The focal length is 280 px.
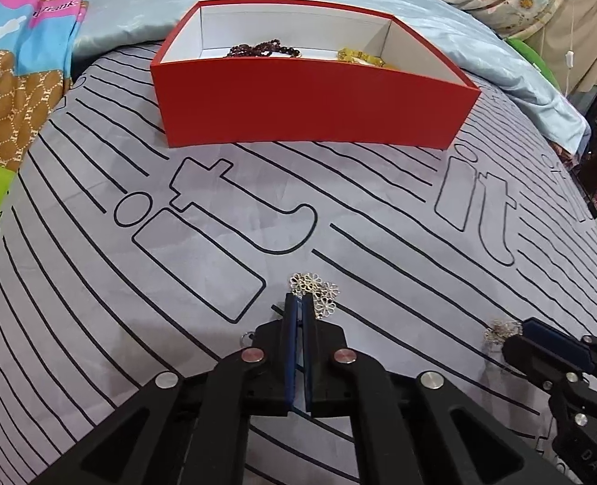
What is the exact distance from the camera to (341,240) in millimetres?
153

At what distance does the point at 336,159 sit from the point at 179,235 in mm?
111

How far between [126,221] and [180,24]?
0.538 ft

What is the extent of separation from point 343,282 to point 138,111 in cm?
20.9

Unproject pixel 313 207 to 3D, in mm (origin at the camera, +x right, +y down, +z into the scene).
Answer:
(9, -20, 160)

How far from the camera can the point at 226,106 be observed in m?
0.15

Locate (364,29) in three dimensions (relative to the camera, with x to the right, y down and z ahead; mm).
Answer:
(79, -250, 251)

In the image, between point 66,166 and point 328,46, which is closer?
point 66,166

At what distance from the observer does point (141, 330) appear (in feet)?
0.38

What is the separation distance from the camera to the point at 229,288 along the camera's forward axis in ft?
0.44

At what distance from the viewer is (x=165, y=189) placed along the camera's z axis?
0.15 meters

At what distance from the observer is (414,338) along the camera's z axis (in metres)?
0.13

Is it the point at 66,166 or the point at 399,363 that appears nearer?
the point at 399,363

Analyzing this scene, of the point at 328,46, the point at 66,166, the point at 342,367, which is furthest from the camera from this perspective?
the point at 328,46

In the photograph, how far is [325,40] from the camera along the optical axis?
26.2cm

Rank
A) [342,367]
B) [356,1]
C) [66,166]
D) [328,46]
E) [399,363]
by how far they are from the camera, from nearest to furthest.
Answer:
1. [342,367]
2. [399,363]
3. [66,166]
4. [328,46]
5. [356,1]

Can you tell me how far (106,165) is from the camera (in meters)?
0.16

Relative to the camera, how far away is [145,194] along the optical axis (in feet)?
0.49

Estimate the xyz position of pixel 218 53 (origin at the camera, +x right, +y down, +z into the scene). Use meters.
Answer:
(-0.088, -0.206, 0.246)

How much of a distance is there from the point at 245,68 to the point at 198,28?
0.17m

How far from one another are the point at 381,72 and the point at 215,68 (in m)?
0.10

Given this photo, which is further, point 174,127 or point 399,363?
point 174,127

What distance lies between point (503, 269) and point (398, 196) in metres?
0.10
